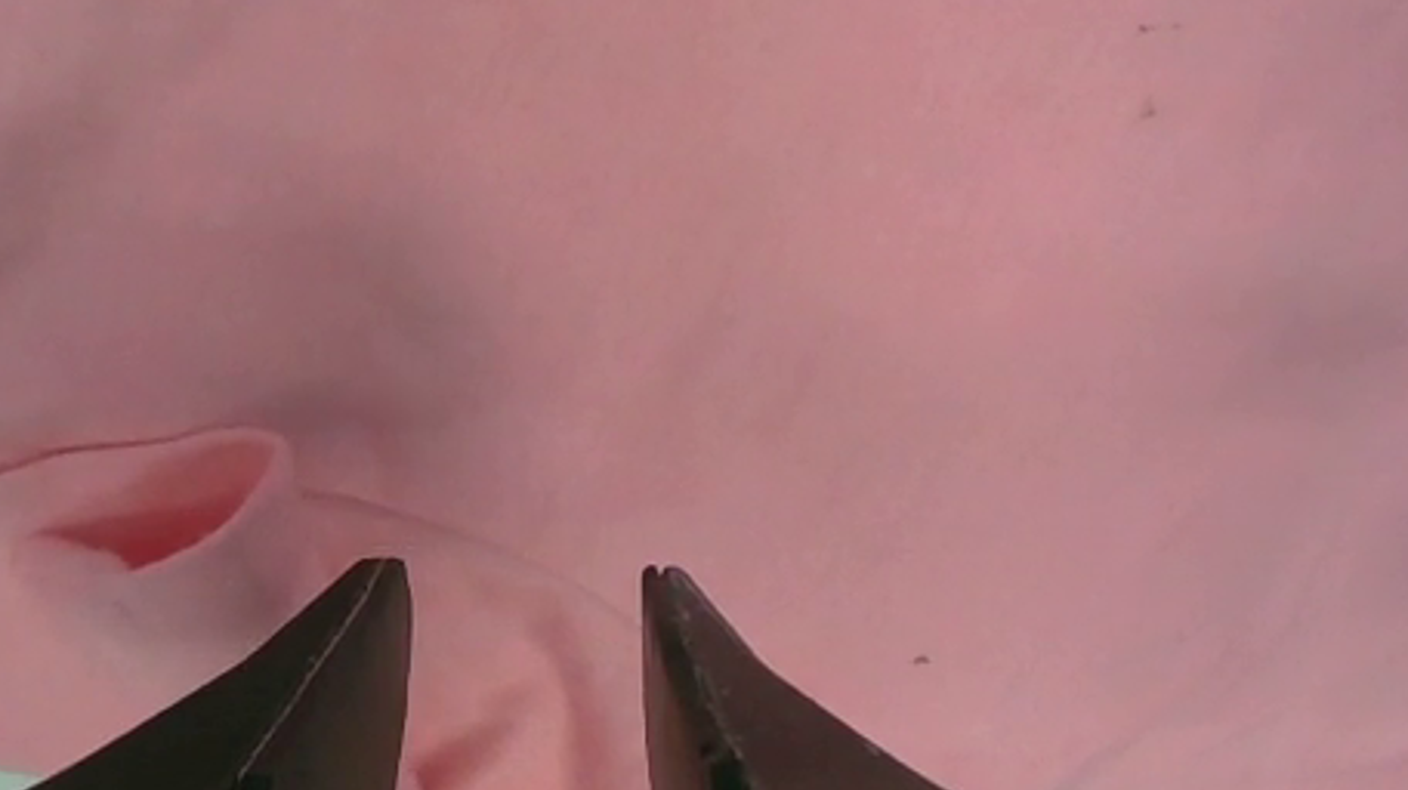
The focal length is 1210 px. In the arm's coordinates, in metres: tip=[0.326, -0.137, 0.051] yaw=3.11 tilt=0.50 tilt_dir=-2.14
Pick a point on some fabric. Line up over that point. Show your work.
Fabric: pixel (893, 137)
Going straight down, the gripper lands at: (461, 448)
Error right in the image ≈ 0.067 m
Error up in the image ≈ 0.044 m
Image right, in the arm's axes = (cos(yaw), sin(yaw)) = (cos(3.11), sin(3.11)) = (-1.000, 0.032)
Image up, in the arm's axes = (-sin(yaw), cos(yaw)) = (-0.032, -1.000)
Move = error right · image right + error up · image up = 0.067 · (-1.000, 0.032) + 0.044 · (-0.032, -1.000) = (-0.068, -0.042) m
New position = tip + move = (0.326, -0.137) + (-0.068, -0.042) = (0.258, -0.179) m
Distance to move = √((-0.068)² + (-0.042)²) = 0.080 m
Lined up before moving (within 0.02 m)? 0.080 ≥ 0.02, so no
